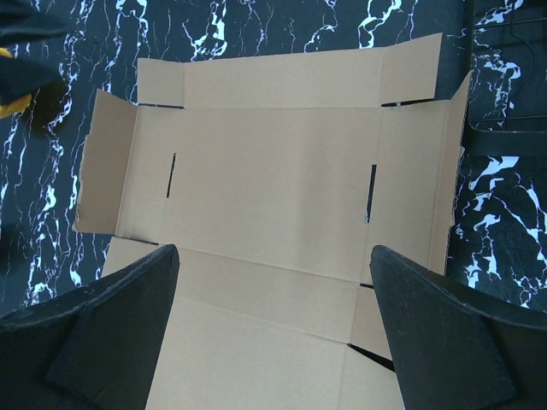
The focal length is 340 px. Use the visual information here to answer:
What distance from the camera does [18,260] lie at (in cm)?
53.7

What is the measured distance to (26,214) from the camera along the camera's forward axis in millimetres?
543

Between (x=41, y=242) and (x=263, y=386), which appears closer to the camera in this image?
(x=263, y=386)

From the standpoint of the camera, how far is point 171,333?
407 millimetres

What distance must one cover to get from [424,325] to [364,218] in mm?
247

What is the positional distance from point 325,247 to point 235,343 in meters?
0.149

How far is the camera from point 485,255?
29.3 cm

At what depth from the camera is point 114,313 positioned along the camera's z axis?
9.1cm

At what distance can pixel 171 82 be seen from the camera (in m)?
0.455

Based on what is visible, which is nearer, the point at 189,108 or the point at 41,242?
the point at 189,108

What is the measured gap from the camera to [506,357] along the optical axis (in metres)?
0.061

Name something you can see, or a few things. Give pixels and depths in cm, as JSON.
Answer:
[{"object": "flat paper box", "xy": [273, 196], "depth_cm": 37.7}]

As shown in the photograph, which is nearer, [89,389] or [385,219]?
[89,389]

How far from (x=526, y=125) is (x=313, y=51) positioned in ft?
0.743

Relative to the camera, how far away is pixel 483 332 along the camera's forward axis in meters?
0.068

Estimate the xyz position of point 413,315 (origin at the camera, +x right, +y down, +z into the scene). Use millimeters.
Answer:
(42, 33, 103)

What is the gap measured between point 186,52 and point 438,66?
32.0 cm

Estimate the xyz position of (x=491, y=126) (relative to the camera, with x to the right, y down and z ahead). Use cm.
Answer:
(19.6, -7.5, 30.3)
